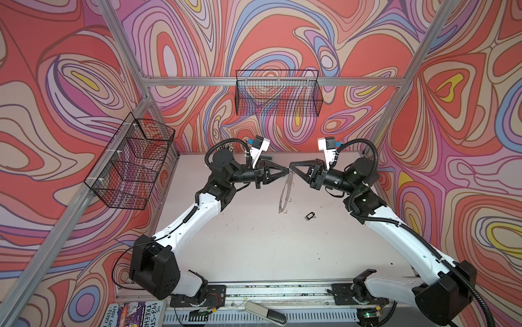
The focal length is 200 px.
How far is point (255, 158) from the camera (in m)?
0.585
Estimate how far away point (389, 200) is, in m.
1.084
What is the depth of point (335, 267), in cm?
82.6
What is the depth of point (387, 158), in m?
1.090
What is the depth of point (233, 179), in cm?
61.0
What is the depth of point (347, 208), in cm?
55.4
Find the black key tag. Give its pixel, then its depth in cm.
(309, 216), 96.3 cm
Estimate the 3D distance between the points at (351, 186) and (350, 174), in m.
0.055
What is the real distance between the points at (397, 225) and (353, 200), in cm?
11.1
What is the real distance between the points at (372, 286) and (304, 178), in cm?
40.9
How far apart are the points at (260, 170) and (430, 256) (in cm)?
43.5
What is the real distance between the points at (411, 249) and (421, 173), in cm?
55.5
